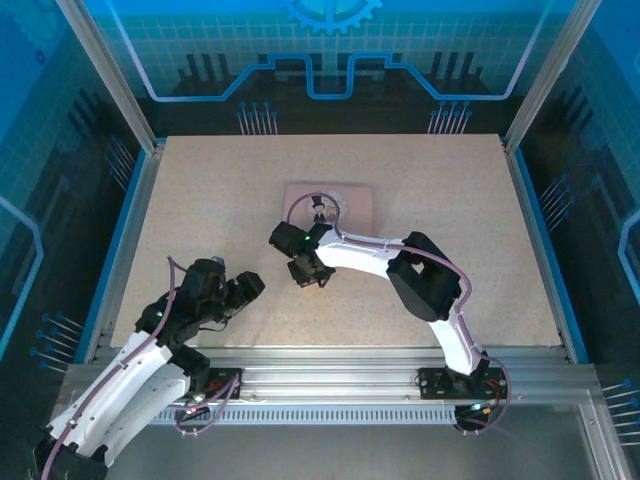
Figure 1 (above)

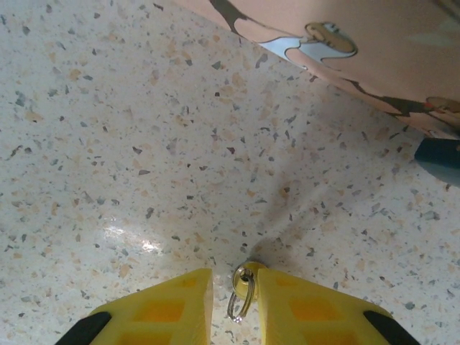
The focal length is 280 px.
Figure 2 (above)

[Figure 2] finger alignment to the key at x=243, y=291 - right: 0 centimeters, down: 1 centimeter
